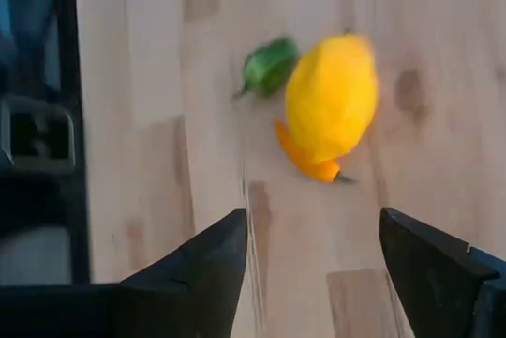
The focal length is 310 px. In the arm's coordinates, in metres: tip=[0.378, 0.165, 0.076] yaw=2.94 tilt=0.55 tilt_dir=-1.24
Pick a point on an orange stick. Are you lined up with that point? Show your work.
Orange stick: at (306, 157)
Going straight down, the gripper lands at: (346, 213)
Gap right in the picture ≈ -0.018 m
Gap up in the picture ≈ 0.032 m
Picture right, in the arm's axes = (cos(yaw), sin(yaw)) = (cos(2.94), sin(2.94)) = (-0.980, 0.200)
Picture up, in the arm's axes = (-sin(yaw), cos(yaw)) = (-0.200, -0.980)
Move = gap right × picture right + gap up × picture up = -0.018 × (-0.980, 0.200) + 0.032 × (-0.200, -0.980) = (0.011, -0.035) m
New position = tip + move = (0.378, 0.165) + (0.011, -0.035) = (0.389, 0.130) m
Length of the move = √(0.011² + (-0.035)²) = 0.037 m
Lined up (within 0.02 m)? 0.037 ≥ 0.02, so no
